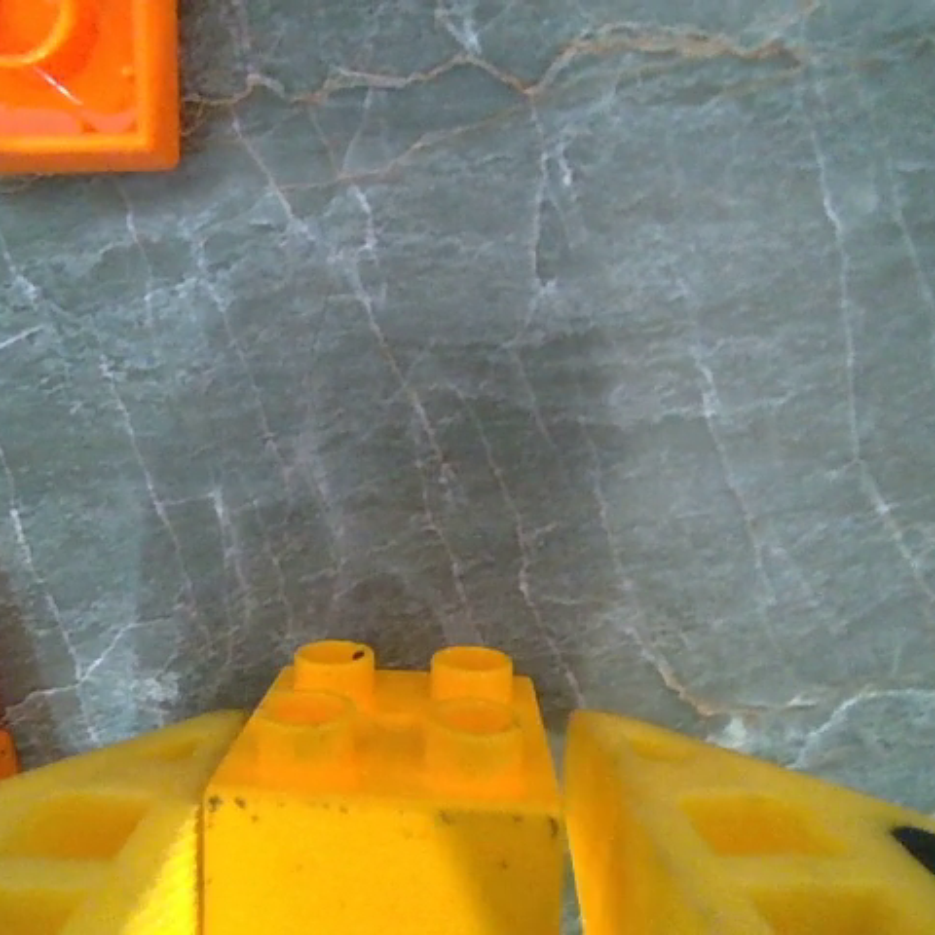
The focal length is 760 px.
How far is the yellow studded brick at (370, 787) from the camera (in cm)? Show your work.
Real size ≈ 3.1 cm
Endpoints: (207, 787), (556, 787)
Apparent size = 556 - 207 = 349 px
Distance = focal length * real size / apparent size = 760 * 3.1 / 349 = 6.8 cm
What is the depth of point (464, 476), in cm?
9.4
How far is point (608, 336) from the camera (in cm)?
9.1
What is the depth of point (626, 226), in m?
0.09
